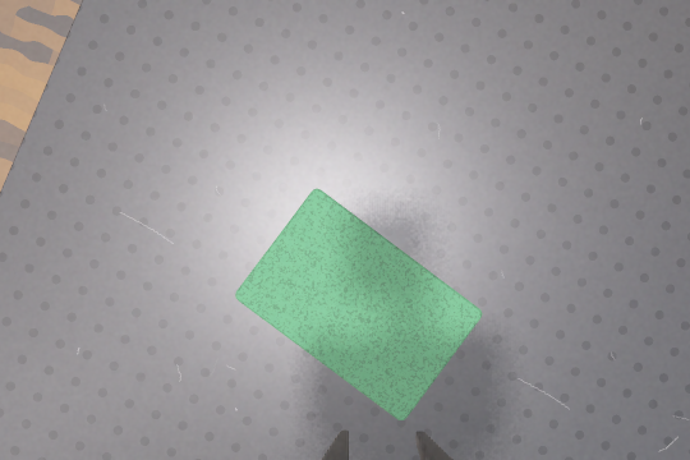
Before grasping the spot at (387, 45), should you move the gripper right?
1. Yes
2. No
1.
how far to the sponge from gripper tips in each direction
0.004 m left, 0.016 m up and 0.106 m forward
How much should the hand move in the plane at right angles to the fingers to point right at the spot at (251, 202)?
1. 0.065 m right and 0.067 m down
2. 0.065 m left and 0.067 m up
3. 0.065 m right and 0.067 m up
4. 0.065 m left and 0.067 m down
2.
Say the depth of the spot at (387, 45).
1. 0.269 m
2. 0.026 m
3. 0.123 m
4. 0.056 m
1.
